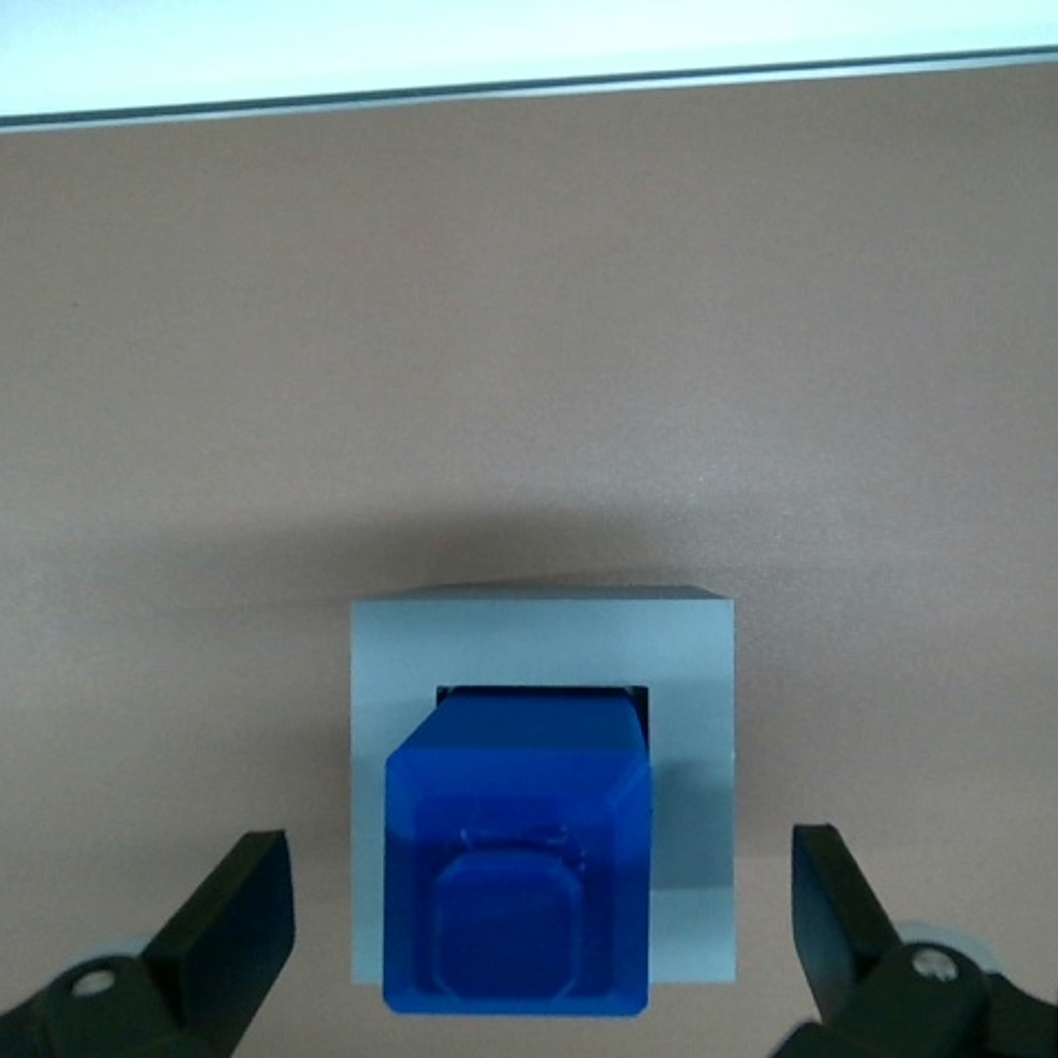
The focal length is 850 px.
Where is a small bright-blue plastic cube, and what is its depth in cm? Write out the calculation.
Pixel: (516, 902)
Opposite edges: (387, 848), (649, 853)
Size in the image = sqrt((649 - 387)^2 + (853 - 848)^2) = 262 px
Real size: about 4.3 cm
Depth = focal length * real size / size in the image = 850 * 4.3 / 262 = 14.0 cm
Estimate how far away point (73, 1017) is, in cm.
9.0
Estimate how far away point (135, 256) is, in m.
0.281
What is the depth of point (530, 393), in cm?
28.1
